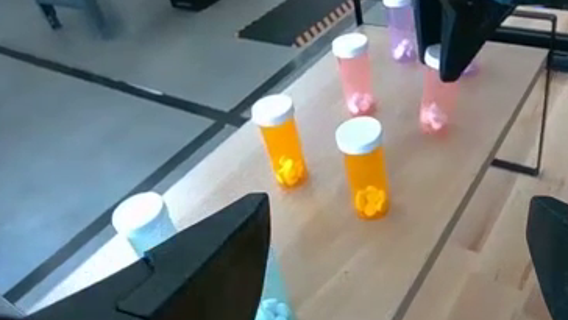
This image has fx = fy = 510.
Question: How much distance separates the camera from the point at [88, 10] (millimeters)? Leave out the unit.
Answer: 3376

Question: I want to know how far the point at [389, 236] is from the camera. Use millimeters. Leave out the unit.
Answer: 298

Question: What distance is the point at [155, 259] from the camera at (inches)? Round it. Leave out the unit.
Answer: 3

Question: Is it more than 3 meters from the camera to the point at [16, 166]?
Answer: no

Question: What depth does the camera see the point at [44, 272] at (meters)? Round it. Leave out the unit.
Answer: 1.82

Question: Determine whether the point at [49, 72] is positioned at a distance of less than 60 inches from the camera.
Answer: no

